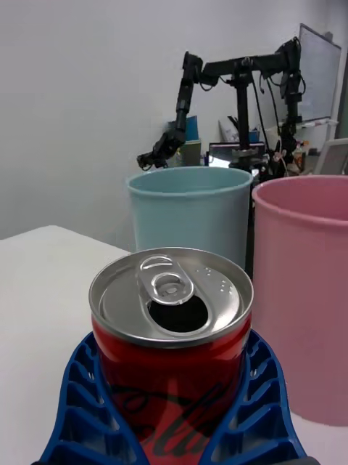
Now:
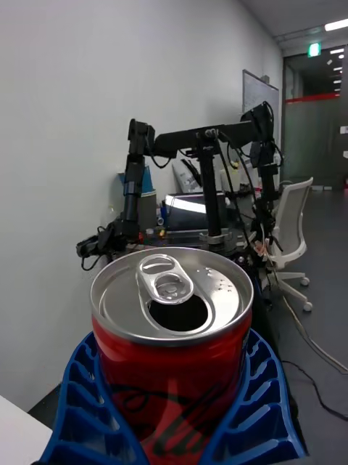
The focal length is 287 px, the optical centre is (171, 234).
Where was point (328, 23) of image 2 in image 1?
out of view
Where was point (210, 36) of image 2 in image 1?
out of view
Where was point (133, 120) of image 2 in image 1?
[187, 52]
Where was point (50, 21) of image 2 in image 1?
out of view
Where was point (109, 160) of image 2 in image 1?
[161, 110]
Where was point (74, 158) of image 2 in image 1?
[132, 105]
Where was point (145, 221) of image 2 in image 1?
hidden
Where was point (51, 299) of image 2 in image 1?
[107, 224]
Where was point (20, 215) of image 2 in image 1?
[87, 149]
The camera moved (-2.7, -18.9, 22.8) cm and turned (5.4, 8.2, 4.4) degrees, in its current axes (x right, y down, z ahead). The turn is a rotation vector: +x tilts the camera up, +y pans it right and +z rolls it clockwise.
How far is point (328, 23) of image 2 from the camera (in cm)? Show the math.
In image 1: out of view, so can't triangulate
Depth ~ 468.1 cm
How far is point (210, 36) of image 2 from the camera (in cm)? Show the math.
In image 1: out of view, so can't triangulate
Depth ~ 273.0 cm
